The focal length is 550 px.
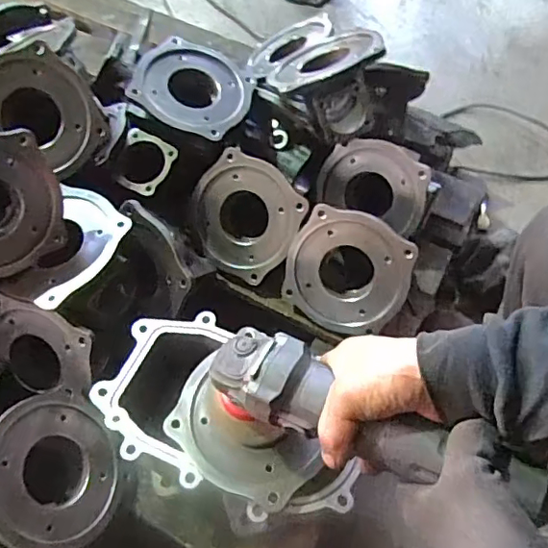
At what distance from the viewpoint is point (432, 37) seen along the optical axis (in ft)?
4.091

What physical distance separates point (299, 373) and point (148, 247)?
33.0 cm

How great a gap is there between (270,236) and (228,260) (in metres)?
0.069

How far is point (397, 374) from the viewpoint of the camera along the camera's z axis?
1.277 ft

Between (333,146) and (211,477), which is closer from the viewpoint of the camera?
(211,477)

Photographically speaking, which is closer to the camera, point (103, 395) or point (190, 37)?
point (103, 395)

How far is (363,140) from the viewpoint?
2.489ft

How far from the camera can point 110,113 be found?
79.3 centimetres

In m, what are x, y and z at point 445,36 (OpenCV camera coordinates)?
(0.383, -0.531, 1.230)

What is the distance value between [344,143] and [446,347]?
1.480ft

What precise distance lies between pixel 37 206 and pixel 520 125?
0.915m

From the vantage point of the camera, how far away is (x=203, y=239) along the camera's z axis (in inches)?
30.29

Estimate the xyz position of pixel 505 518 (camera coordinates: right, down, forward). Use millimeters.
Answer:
(140, 148, 333)

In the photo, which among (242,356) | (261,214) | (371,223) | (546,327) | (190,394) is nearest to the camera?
(546,327)

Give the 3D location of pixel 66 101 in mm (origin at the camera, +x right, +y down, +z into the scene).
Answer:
(-258, -215, 687)

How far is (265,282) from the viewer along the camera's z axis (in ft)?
2.492

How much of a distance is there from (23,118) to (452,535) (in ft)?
2.150

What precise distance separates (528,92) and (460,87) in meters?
0.133

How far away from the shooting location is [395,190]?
2.564ft

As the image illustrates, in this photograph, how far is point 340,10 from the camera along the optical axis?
50.84 inches

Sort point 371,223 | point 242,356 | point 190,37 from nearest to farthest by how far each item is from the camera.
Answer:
1. point 242,356
2. point 371,223
3. point 190,37

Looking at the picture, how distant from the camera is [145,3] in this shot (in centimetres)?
136.1

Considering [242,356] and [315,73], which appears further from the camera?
[315,73]
